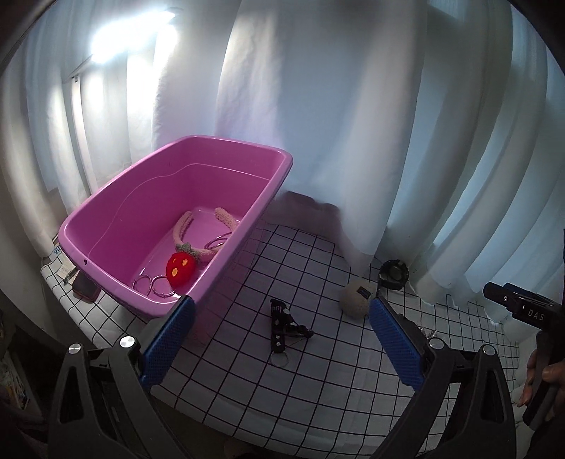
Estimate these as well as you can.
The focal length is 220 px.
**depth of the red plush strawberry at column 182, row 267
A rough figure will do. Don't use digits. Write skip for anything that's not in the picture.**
Thirty-four centimetres.

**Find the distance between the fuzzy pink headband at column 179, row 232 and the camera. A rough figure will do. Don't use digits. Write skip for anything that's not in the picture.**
Forty-one centimetres.

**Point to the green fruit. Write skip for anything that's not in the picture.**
skip

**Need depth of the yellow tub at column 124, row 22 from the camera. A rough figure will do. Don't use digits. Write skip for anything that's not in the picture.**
skip

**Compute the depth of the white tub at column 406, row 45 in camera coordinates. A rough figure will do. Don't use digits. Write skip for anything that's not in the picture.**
skip

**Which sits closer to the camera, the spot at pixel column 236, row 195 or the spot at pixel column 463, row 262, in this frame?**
The spot at pixel column 463, row 262.

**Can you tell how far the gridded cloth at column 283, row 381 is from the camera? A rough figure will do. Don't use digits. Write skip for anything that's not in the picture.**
Twenty-seven centimetres.

